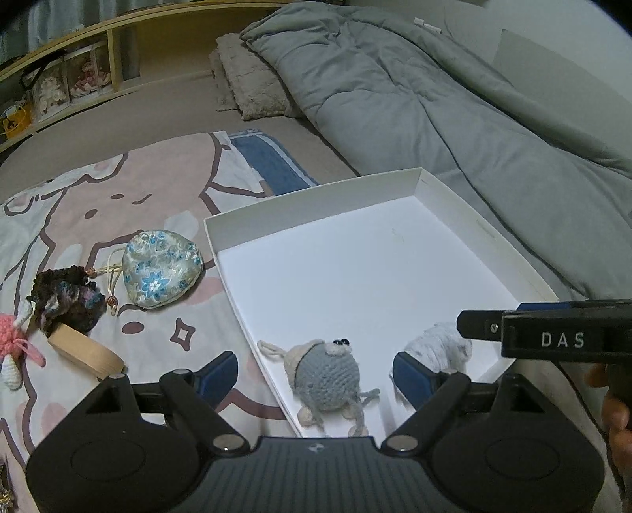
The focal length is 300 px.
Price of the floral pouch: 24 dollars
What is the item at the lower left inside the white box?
A grey crocheted toy

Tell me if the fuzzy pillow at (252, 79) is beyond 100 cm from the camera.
No.

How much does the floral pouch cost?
The floral pouch costs 24 dollars.

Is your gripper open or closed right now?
Open

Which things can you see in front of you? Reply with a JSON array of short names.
["shallow white box", "grey crocheted toy", "white fuzzy item", "blue floral pouch", "dark scrunchie", "tan ring-shaped object", "pink and white crocheted toy", "grey duvet", "fuzzy pillow", "cartoon-print blanket", "shelf"]

